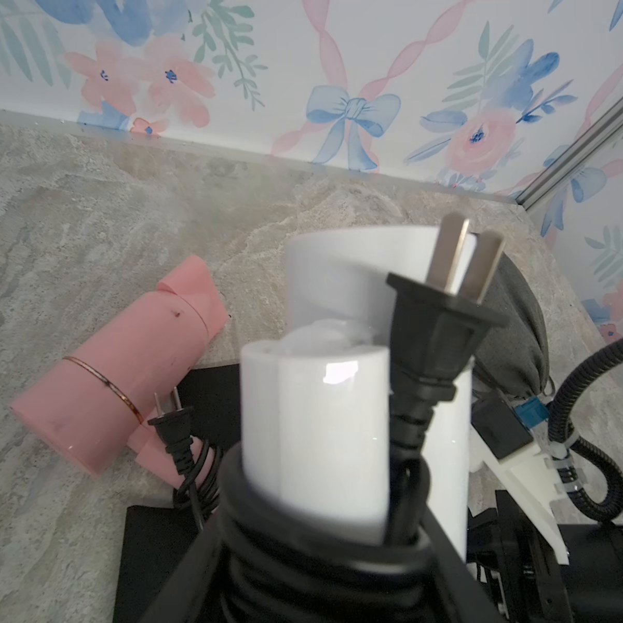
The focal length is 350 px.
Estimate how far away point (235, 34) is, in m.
0.377
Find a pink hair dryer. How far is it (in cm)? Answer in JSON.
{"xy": [86, 407], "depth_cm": 20.8}
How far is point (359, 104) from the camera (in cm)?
48.9
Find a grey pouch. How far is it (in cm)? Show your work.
Position in the image: (512, 355)
Edges: (507, 255), (513, 397)
Size in the image = sqrt((513 - 507)^2 + (397 - 255)^2) = 142 px
Physical size ≈ 17.9 cm
Depth = focal length * physical size / size in the image = 350 * 17.9 / 142 = 44.1 cm
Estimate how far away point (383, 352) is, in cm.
6.8
